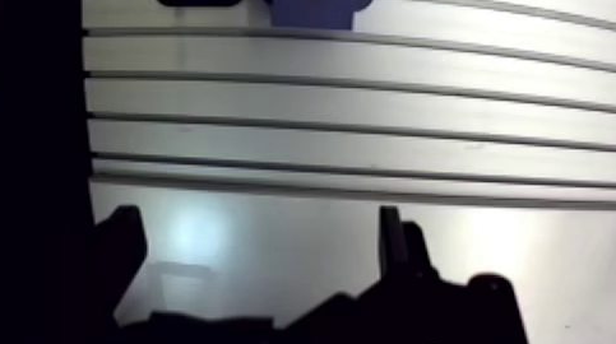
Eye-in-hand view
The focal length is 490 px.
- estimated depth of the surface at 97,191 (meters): 0.566
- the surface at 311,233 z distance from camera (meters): 0.575
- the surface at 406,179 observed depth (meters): 0.548
